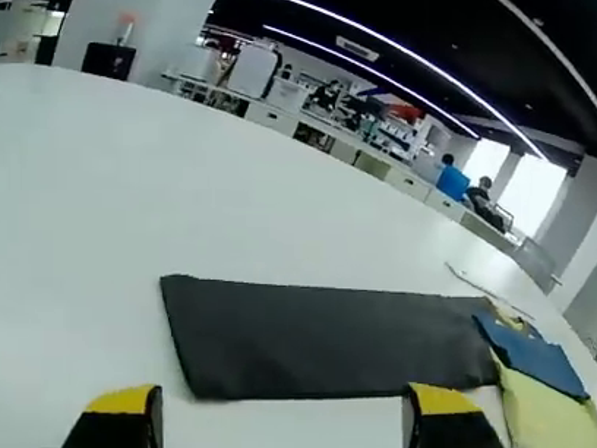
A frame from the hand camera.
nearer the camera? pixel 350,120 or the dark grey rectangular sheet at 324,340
dark grey rectangular sheet at 324,340
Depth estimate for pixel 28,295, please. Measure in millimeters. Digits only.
119
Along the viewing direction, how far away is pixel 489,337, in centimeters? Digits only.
30.6
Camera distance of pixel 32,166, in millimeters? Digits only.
229
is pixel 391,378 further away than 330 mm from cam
No.
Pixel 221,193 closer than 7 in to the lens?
No.
